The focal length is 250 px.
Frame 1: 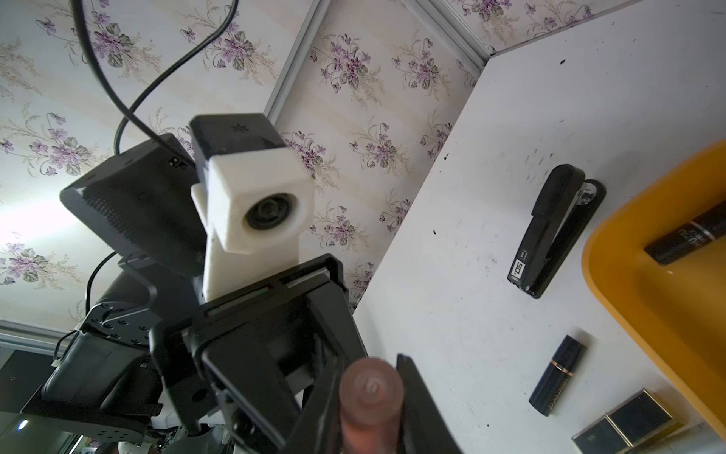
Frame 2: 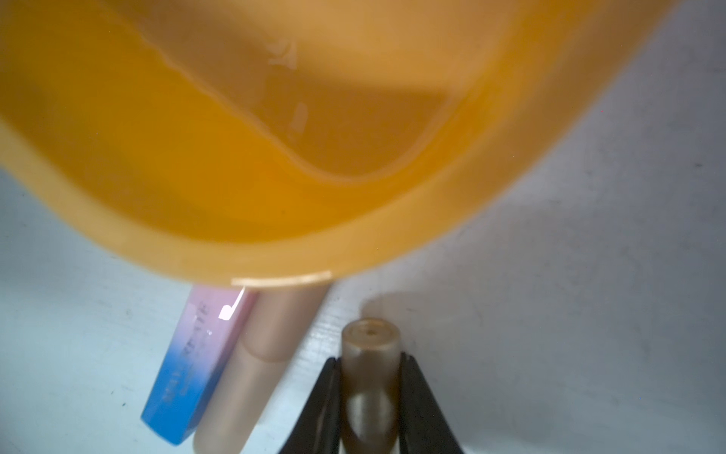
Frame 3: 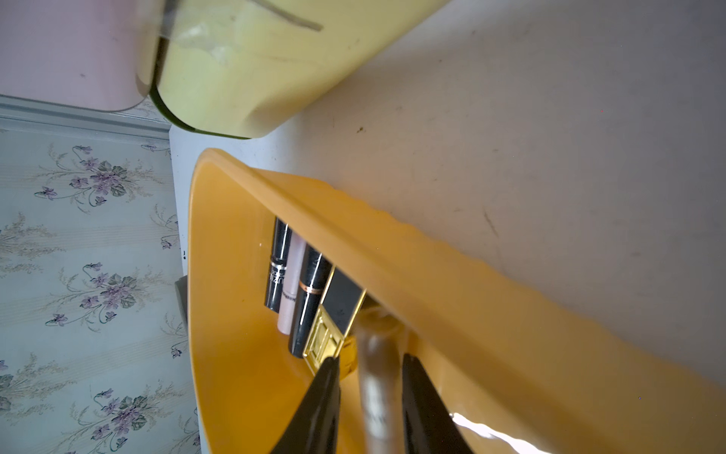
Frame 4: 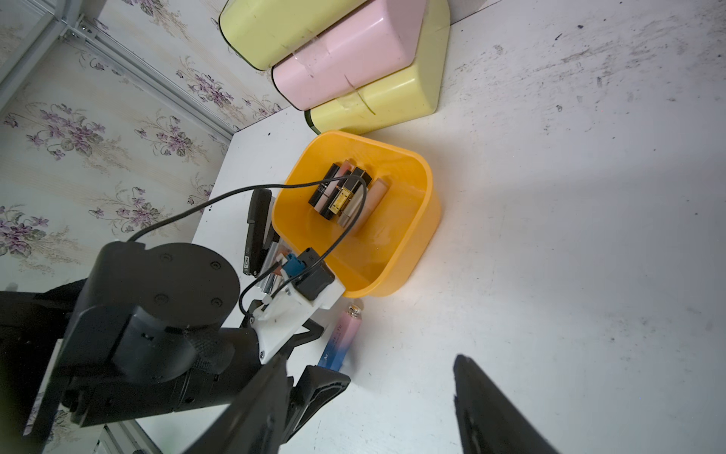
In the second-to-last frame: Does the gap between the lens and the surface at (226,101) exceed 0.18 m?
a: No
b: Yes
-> a: No
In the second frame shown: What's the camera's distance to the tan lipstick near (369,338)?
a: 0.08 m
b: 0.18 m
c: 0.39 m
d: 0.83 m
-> a: 0.08 m
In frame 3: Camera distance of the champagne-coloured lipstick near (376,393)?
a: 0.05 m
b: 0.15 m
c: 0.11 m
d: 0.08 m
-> c: 0.11 m
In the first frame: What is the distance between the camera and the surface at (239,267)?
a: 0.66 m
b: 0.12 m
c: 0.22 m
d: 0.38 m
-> b: 0.12 m
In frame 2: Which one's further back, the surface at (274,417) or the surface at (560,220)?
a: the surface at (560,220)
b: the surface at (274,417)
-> b: the surface at (274,417)
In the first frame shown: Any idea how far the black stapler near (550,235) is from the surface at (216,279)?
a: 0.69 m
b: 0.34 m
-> b: 0.34 m
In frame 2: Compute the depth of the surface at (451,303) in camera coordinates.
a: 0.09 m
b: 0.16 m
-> a: 0.09 m
